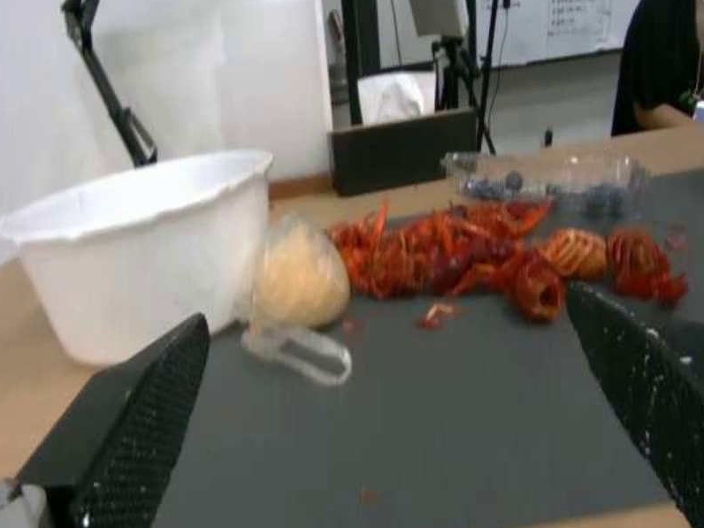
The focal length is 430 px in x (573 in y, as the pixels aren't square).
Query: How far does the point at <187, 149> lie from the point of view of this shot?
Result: About 752 millimetres
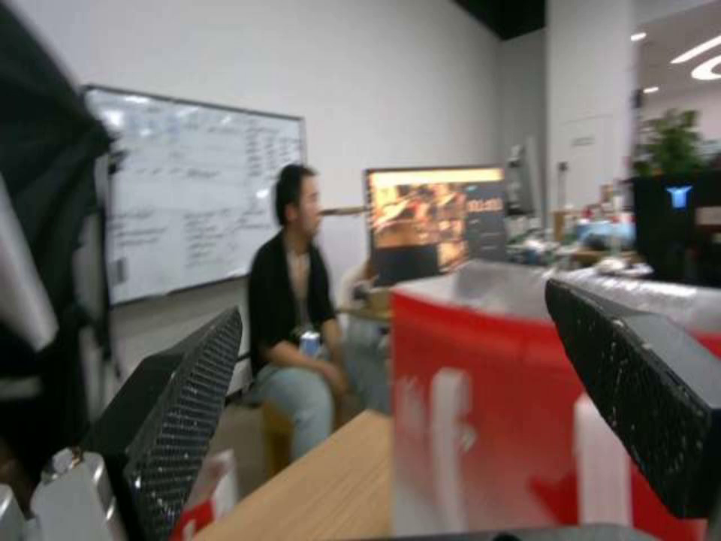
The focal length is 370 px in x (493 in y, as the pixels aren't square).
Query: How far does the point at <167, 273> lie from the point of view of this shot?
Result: About 2220 millimetres
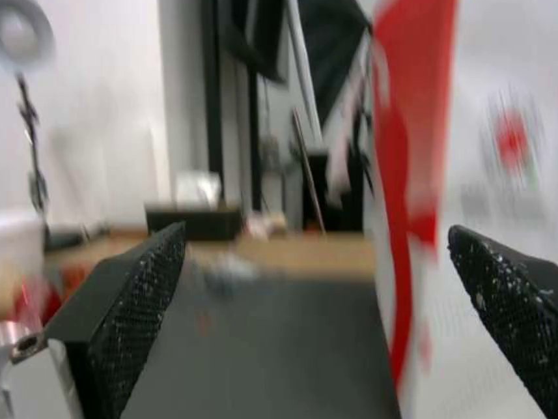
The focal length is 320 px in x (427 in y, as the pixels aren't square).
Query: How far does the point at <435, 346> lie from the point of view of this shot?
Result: About 225 millimetres
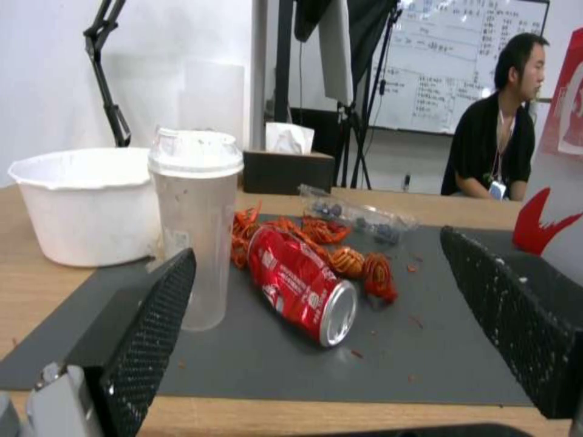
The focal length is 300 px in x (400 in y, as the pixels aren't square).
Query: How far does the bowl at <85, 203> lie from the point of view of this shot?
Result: About 352 millimetres
